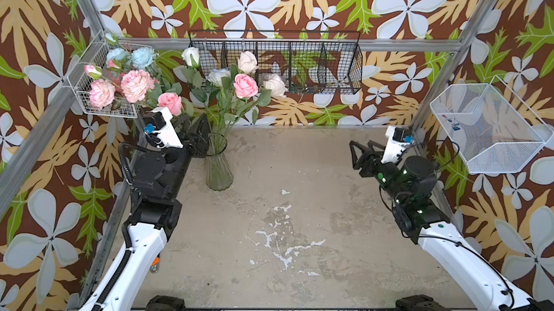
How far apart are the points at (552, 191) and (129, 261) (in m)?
0.92
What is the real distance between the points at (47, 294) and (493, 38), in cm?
140.6
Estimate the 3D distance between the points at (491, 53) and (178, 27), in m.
0.97
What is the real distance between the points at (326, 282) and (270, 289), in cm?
16.7
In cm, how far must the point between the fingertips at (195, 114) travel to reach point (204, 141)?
7.6
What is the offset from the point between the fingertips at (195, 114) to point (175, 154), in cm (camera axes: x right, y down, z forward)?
-2.6, 9.6, -7.0
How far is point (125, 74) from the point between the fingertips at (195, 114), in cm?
17.8
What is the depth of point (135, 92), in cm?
62.9
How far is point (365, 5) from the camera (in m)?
0.87
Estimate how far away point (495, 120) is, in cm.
82.3
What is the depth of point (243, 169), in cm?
109.5
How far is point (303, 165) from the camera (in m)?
1.10
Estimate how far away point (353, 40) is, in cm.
94.4
